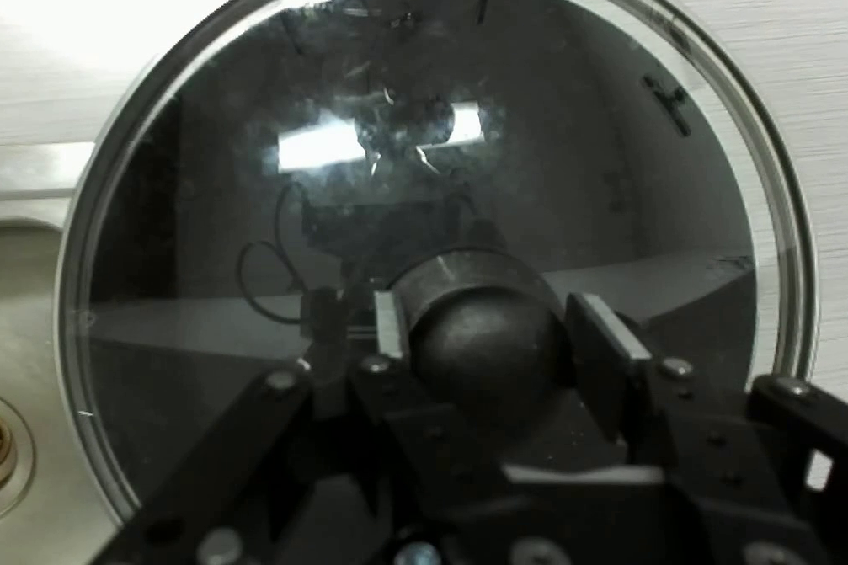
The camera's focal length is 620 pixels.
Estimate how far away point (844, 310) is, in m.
0.369
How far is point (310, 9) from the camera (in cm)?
19.6
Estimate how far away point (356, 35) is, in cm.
19.8
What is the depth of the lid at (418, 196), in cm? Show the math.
Actual size ~ 23.7 cm
Endpoints: (61, 272), (768, 123)
Apparent size = sqrt((768 - 61)**2 + (272 - 123)**2) = 723 px
Distance from the camera = focal length * actual size / apparent size = 620 * 23.7 / 723 = 20.3 cm
